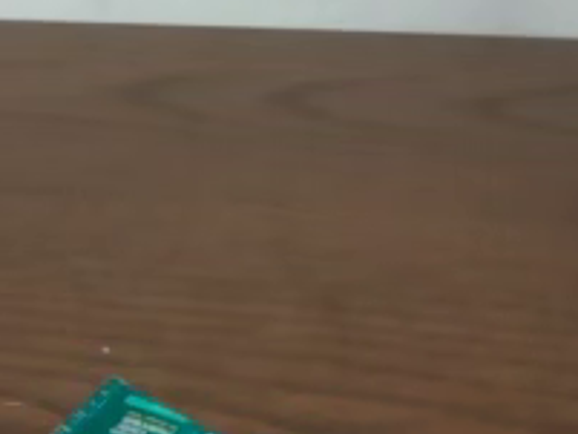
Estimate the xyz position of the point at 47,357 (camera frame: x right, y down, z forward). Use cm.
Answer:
(-9.1, 5.3, 34.5)

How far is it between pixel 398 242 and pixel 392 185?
0.156 feet

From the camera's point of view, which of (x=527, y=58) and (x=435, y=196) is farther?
(x=527, y=58)

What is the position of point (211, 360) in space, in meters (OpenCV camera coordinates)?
(-0.030, 0.054, 0.354)

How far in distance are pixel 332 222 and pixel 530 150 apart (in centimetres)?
13.5

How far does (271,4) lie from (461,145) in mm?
172

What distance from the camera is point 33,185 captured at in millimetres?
440

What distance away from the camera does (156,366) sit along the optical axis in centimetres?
34.8

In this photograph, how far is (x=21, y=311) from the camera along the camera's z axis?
0.365m

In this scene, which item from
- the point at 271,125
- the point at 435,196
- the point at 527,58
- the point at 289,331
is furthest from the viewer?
the point at 527,58

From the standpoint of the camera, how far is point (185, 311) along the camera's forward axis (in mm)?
376

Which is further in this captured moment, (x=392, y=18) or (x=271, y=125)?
(x=392, y=18)

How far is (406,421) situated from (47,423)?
0.126 metres

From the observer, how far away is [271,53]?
0.585 meters

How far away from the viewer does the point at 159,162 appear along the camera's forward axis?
1.528 ft

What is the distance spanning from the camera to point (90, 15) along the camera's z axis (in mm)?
599

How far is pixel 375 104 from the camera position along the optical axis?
1.771ft

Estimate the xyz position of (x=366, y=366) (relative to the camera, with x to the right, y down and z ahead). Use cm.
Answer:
(2.7, 5.6, 36.0)

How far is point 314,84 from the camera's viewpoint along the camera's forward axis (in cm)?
55.5

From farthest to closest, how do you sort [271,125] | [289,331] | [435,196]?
[271,125], [435,196], [289,331]

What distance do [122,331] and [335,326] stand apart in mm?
84

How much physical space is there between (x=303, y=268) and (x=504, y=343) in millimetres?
86
